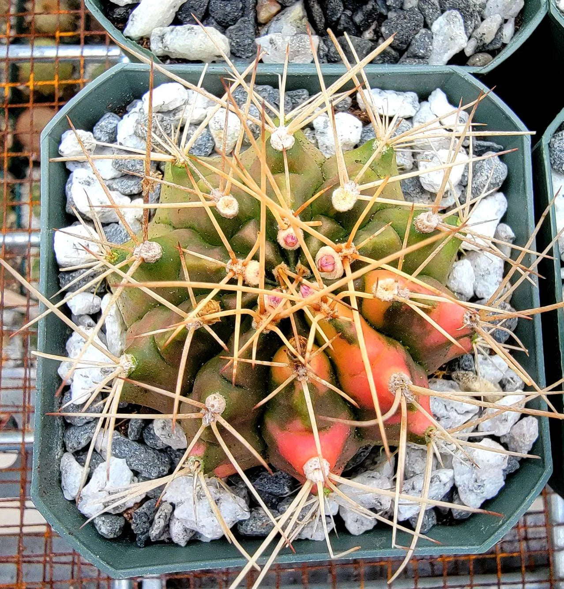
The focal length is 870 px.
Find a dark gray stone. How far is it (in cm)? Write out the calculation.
Pixel: (141, 457)
Edge pixels: (112, 442), (168, 471)
Span in pixels = √((168 − 112)² + (471 − 442)²) = 63 px
Physical span ≈ 1.1 cm
Distance = focal length × physical span ÷ span in pixels = 870 × 1.1 ÷ 63 = 15.2 cm
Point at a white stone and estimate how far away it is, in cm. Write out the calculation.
Pixel: (202, 508)
Edge pixels: (164, 493), (247, 519)
Span in pixels = √((247 − 164)² + (519 − 493)²) = 87 px
Physical span ≈ 1.5 cm
Distance = focal length × physical span ÷ span in pixels = 870 × 1.5 ÷ 87 = 15.0 cm
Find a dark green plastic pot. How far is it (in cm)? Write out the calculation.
Pixel: (56, 336)
Edge pixels: (35, 425), (530, 230)
Span in pixels = √((530 − 35)² + (425 − 230)²) = 532 px
Physical span ≈ 9.5 cm
Distance = focal length × physical span ÷ span in pixels = 870 × 9.5 ÷ 532 = 15.5 cm
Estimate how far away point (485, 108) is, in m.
0.162
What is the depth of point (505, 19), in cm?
17.4
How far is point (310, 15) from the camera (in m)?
0.178
